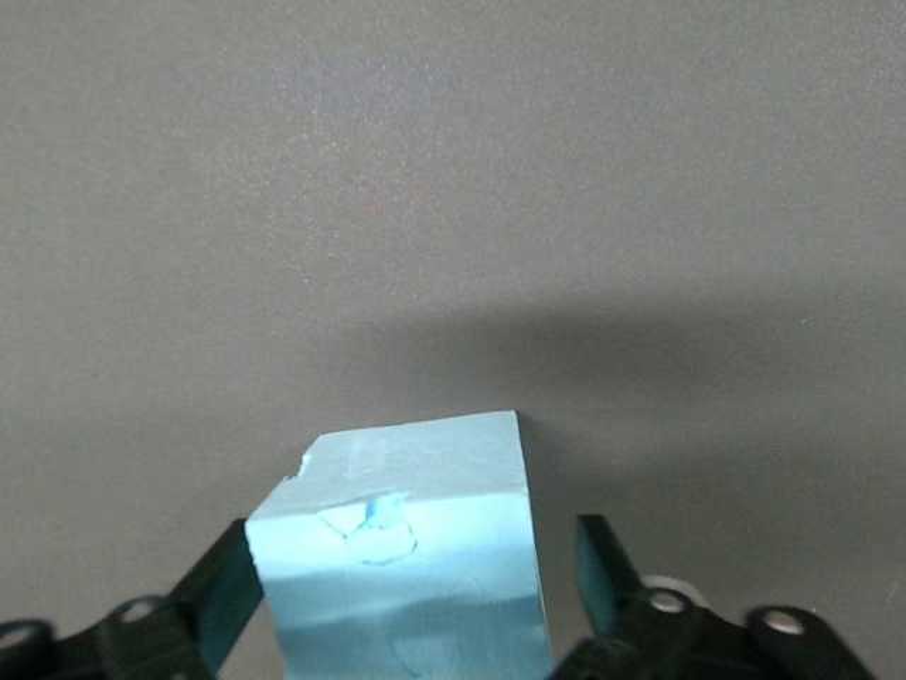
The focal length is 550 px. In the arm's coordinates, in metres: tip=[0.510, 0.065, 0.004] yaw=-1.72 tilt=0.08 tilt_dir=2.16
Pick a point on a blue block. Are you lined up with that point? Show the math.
Blue block: at (404, 568)
Where the gripper would land: (423, 553)
Error right in the picture ~ 0.002 m
Error up in the picture ~ 0.022 m (measured parallel to the ground, though from here the point appears below the landing spot)
Picture right, in the arm's axes = (cos(yaw), sin(yaw)) = (cos(-1.72), sin(-1.72)) = (-0.149, -0.989)
Picture up, in the arm's axes = (-sin(yaw), cos(yaw)) = (0.989, -0.149)
Move = error right * picture right + error up * picture up = 0.002 * (-0.149, -0.989) + 0.022 * (0.989, -0.149) = (0.021, -0.005) m
Goal = tip + move = (0.510, 0.065) + (0.021, -0.005) = (0.531, 0.060) m
Distance to move = sqrt(0.021**2 + (-0.005)**2) = 0.022 m
Lined up (within 0.02 m)? 0.022 >= 0.02, so no
